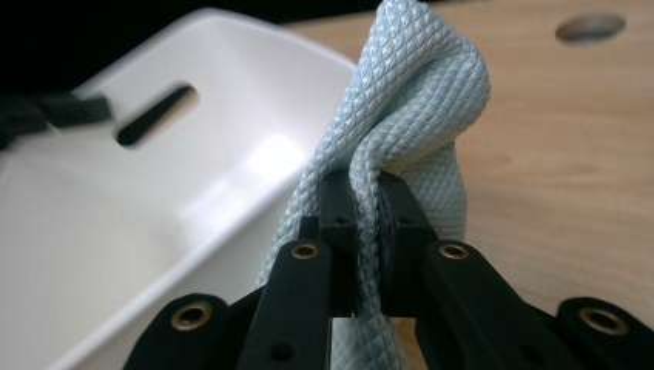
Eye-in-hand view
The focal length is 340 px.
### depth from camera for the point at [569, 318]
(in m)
0.055m.

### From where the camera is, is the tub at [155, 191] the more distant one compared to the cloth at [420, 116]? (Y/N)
Y.

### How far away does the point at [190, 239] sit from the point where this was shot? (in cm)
32.0cm.

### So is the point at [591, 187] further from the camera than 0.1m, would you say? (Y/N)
Y.

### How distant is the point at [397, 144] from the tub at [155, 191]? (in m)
0.297m.

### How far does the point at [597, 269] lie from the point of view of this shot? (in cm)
18.0cm.

